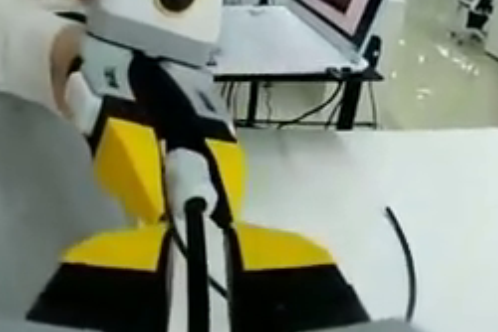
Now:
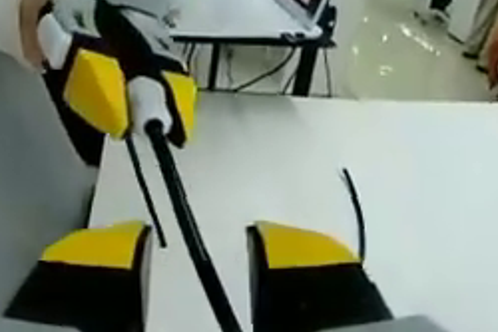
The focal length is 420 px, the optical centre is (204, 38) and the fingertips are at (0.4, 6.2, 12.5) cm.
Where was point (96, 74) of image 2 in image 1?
[128, 149]
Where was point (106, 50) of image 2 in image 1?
[140, 117]
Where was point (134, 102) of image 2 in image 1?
[172, 179]
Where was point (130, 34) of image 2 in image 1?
[170, 91]
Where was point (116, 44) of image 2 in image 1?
[152, 108]
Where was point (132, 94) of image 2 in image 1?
[169, 170]
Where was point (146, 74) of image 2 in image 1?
[186, 145]
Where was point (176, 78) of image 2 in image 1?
[221, 145]
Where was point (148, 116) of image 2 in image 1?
[188, 194]
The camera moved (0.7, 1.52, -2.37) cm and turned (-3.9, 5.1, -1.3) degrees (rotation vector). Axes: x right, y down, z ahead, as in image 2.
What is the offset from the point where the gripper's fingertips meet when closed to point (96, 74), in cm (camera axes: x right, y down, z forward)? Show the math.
Match in image 1: (128, 149)
Lens distortion: small
Without the rotation = (128, 149) rotated by (3.9, -5.1, 1.3) degrees = (88, 119)
Disparity in y = 119 − 74 = 45 px
Pixels from centre = 119 − 38 = 81 px
Depth = (focal length × move down − pixels from centre × move ahead) ÷ disparity = (420 × 1.52 − 81 × (-2.37)) ÷ 45 = (638.4 − (-191.97)) ÷ 45 = 830.37 ÷ 45 = 18.5 cm
Right of the camera = (x − centre x) × depth ÷ focal length = (96 − 204) × 18.5 ÷ 420 = -4.8 cm
Down from the camera = (y − centre y) × depth ÷ focal length = (74 − 38) × 18.5 ÷ 420 = 1.6 cm
Offset = (right, down, depth) − fingertips = (-4.8, 1.6, 18.5) − (0.4, 6.2, 12.5) = (-5.2, -4.6, 6.0) cm
Would the fingertips close on that exact spot? no
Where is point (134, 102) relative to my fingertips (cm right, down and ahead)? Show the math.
Match in image 1: (172, 179)
Lens distortion: too large to triangulate
Estimated depth ≈ 19.3 cm
Right of the camera = (x − centre x) × depth ÷ focal length = (134 − 204) × 19.3 ÷ 420 = -3.2 cm
Down from the camera = (y − centre y) × depth ÷ focal length = (102 − 38) × 19.3 ÷ 420 = 2.9 cm
Offset = (right, down, depth) − fingertips = (-3.2, 2.9, 19.3) − (0.4, 6.2, 12.5) = (-3.6, -3.3, 6.8) cm
Would the fingertips close on that exact spot? no
